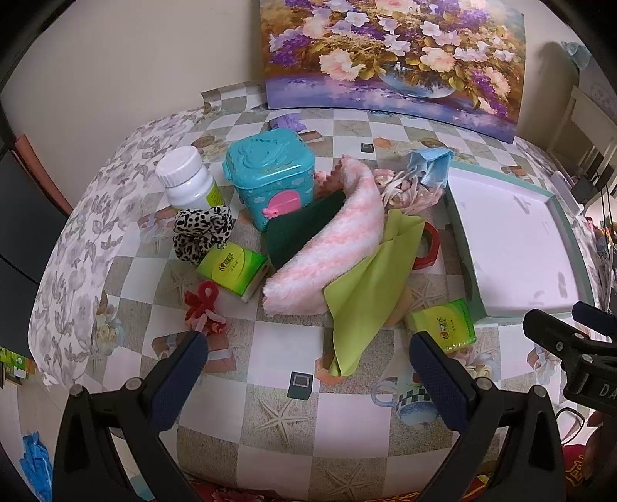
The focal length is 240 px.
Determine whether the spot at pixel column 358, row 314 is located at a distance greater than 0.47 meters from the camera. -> no
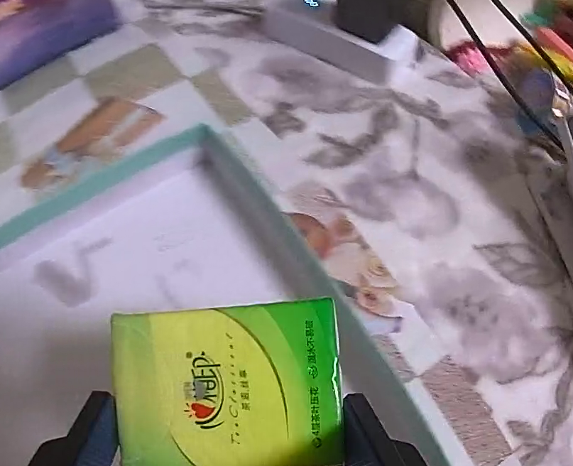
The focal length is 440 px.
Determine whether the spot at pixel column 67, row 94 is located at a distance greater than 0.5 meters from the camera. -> no
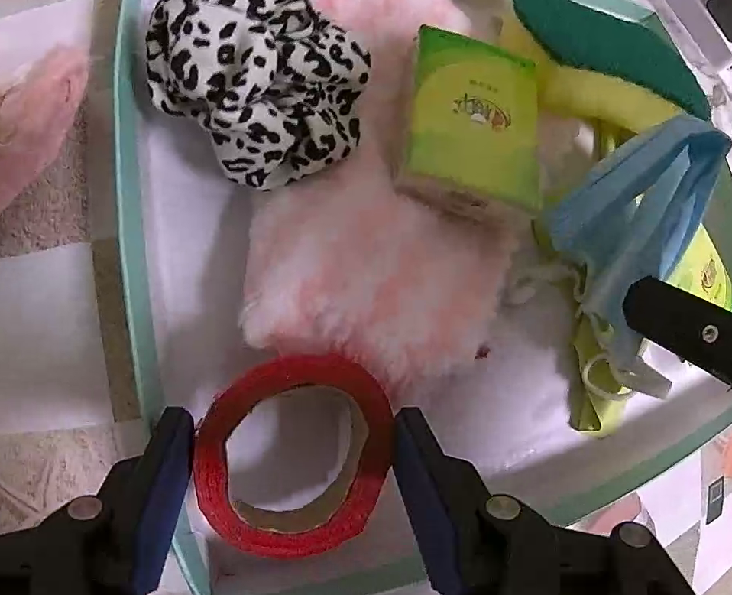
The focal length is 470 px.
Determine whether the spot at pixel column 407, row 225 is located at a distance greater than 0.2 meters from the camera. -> no
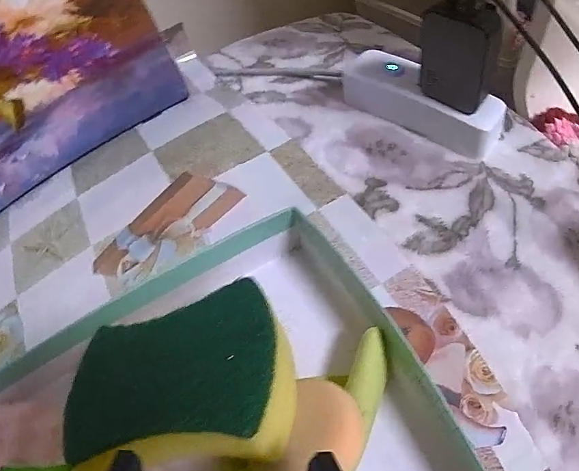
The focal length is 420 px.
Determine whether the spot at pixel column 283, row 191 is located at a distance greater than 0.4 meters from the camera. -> no
